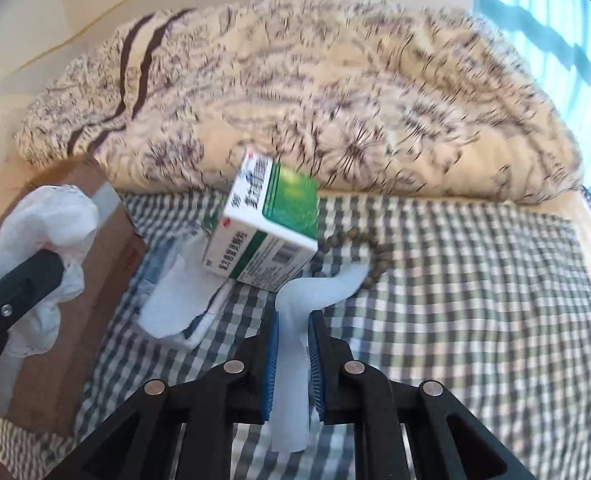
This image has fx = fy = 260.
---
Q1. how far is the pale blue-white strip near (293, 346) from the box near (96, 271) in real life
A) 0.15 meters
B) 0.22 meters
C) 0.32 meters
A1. B

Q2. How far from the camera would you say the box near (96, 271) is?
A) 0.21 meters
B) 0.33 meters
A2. A

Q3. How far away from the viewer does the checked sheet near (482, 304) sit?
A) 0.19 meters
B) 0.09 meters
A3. A

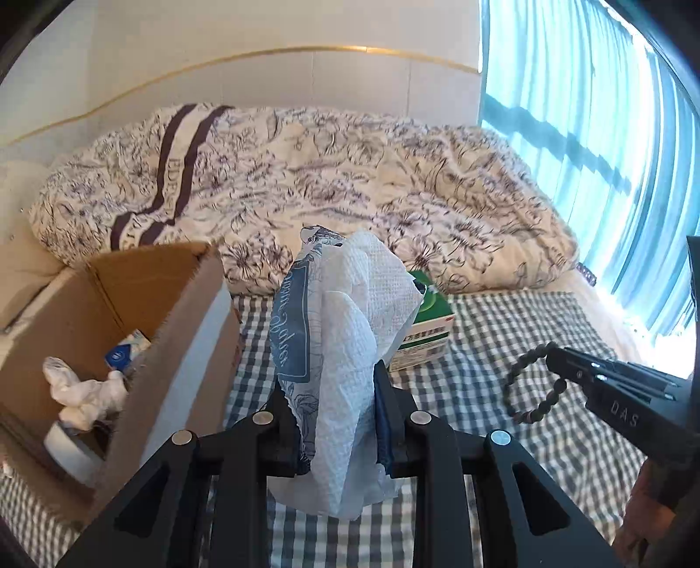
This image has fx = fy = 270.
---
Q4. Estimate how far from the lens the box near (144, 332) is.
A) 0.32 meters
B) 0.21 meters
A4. A

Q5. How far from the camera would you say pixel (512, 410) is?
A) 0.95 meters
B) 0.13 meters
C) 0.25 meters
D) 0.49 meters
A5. C

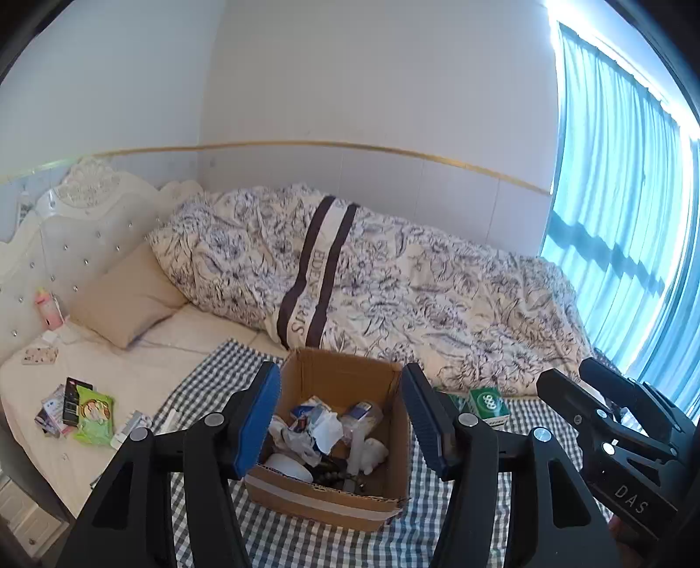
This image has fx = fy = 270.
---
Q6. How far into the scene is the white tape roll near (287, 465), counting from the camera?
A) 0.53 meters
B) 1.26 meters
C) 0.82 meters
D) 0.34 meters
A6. D

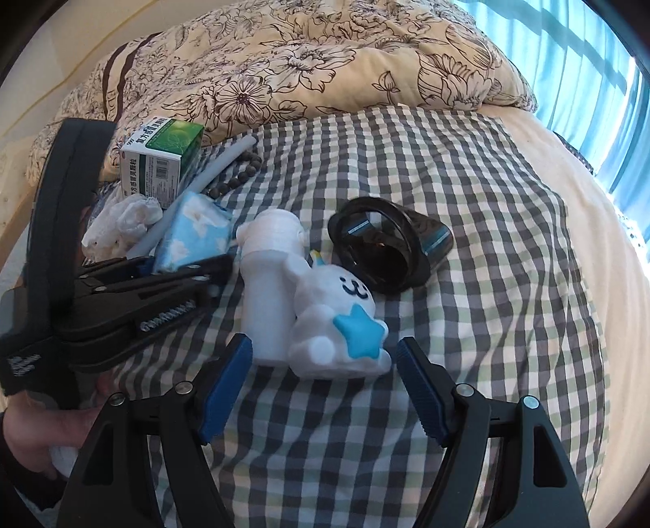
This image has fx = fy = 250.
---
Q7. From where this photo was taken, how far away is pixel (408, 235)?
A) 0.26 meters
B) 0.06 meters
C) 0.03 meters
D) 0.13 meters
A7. D

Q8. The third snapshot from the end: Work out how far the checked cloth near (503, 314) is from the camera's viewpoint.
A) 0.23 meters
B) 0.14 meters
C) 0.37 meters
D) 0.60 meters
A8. C

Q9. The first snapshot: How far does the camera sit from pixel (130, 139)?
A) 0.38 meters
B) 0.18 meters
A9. A

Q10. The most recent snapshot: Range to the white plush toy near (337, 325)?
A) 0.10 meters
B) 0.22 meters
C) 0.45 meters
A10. A

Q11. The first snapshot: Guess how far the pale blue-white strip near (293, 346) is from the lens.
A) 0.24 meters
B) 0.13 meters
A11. B

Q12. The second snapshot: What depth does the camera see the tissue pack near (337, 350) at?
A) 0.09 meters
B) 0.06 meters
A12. A

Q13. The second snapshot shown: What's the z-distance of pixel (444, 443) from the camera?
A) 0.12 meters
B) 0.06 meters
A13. B

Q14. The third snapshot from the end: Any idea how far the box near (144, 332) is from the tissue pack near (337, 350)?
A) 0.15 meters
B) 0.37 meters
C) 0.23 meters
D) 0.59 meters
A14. B

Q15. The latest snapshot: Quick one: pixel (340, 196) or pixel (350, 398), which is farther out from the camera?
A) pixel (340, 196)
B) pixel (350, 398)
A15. A

